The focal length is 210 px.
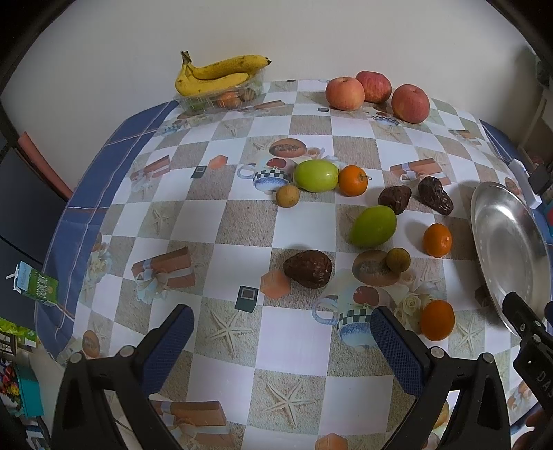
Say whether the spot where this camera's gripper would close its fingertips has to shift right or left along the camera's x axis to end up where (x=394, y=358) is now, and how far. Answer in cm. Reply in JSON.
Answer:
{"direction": "right", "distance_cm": 5.3}

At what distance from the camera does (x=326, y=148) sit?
0.891ft

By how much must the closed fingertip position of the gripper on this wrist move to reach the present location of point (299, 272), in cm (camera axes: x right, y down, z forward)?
(1.7, -1.0, 5.0)

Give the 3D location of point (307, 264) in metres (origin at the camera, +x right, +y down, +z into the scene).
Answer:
(0.023, 0.018, 0.178)

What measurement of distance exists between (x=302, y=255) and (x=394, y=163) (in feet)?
0.63

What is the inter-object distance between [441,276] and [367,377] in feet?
0.43

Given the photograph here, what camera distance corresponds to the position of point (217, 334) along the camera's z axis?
0.19 meters

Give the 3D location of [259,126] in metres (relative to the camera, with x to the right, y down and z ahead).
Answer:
(-0.035, -0.191, 0.310)

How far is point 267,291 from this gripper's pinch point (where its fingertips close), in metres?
0.07

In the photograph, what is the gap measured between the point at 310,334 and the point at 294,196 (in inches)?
5.53

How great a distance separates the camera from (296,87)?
14.83 inches

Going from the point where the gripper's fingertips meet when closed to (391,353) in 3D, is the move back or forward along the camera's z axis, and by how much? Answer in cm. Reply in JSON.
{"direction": "back", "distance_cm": 5.1}

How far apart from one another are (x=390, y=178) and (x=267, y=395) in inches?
11.16

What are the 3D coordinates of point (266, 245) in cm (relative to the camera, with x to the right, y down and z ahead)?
(-1.4, 0.2, 22.2)

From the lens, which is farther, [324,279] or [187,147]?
[187,147]

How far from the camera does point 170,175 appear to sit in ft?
0.95

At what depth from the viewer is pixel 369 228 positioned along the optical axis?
18.7 cm

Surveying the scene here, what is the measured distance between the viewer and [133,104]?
0.44m

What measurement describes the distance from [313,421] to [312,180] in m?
0.24

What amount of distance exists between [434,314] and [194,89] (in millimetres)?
516

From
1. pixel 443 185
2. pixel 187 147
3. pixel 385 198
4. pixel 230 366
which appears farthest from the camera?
pixel 187 147

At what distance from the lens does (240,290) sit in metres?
0.20

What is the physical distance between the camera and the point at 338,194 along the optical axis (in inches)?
9.44

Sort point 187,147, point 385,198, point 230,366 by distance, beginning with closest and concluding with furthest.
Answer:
point 230,366
point 385,198
point 187,147

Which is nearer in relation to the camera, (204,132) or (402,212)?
(402,212)

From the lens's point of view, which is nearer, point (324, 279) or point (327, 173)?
point (324, 279)

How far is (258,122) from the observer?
317 mm
